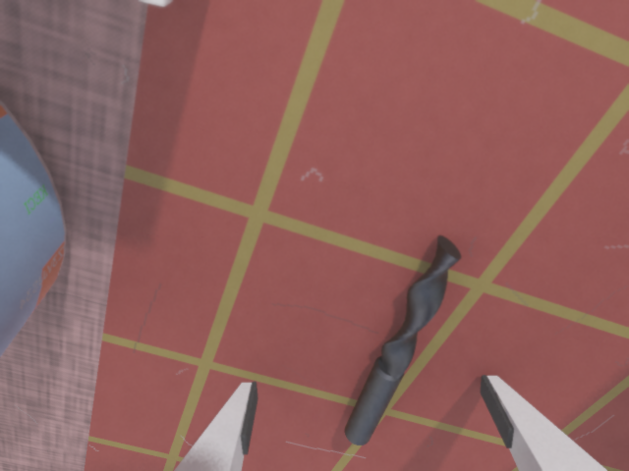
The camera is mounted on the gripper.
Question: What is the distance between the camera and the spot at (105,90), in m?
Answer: around 0.091m

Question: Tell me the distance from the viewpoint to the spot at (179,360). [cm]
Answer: around 13.7cm

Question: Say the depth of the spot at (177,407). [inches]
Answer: around 5.9in

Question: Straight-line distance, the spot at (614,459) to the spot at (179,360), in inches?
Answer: around 5.6in

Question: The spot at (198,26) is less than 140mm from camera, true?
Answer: yep

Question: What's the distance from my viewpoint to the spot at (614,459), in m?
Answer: around 0.155m

